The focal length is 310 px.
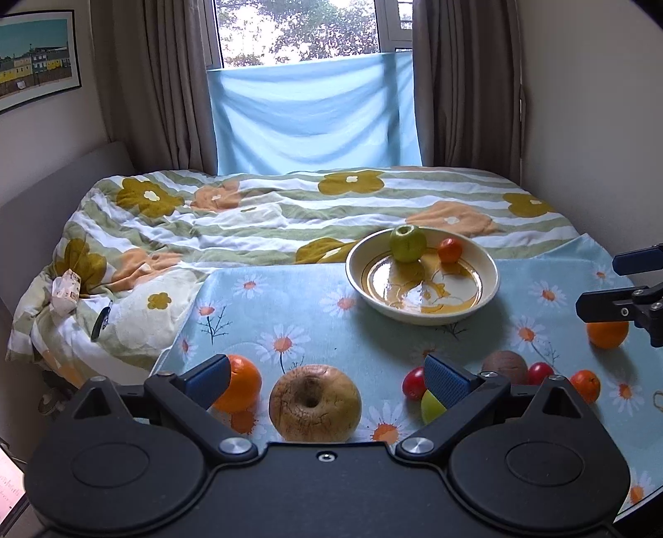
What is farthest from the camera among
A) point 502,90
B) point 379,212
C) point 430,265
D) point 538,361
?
point 502,90

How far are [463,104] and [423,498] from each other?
1.639 metres

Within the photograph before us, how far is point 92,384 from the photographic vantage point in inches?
3.01

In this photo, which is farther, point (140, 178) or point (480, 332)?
point (140, 178)

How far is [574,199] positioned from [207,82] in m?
1.824

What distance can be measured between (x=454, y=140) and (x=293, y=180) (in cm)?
86.2

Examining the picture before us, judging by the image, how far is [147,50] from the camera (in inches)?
40.56

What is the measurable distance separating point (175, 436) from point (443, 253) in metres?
0.410

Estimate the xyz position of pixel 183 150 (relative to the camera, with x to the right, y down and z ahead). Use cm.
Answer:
(-77.5, -74.4, 142.9)

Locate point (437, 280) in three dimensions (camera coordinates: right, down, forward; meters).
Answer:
(0.148, -0.009, 0.395)

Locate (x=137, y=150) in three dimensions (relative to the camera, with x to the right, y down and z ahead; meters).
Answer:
(-1.064, -0.767, 1.374)

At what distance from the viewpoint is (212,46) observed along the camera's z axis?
3.970 feet

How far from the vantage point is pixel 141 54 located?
1.025 meters

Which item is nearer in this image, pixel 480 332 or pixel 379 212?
pixel 480 332

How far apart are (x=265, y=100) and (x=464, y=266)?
4.909ft

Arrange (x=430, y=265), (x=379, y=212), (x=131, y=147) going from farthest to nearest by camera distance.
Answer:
1. (x=131, y=147)
2. (x=379, y=212)
3. (x=430, y=265)

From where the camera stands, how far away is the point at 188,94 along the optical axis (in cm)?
125.3

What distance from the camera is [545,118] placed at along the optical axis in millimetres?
972

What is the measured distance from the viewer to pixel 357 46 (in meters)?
1.255

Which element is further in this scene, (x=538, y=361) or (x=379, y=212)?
(x=379, y=212)

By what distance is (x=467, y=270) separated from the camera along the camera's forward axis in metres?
0.403

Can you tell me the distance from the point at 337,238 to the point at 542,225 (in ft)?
2.200

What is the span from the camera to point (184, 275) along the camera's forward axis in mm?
815
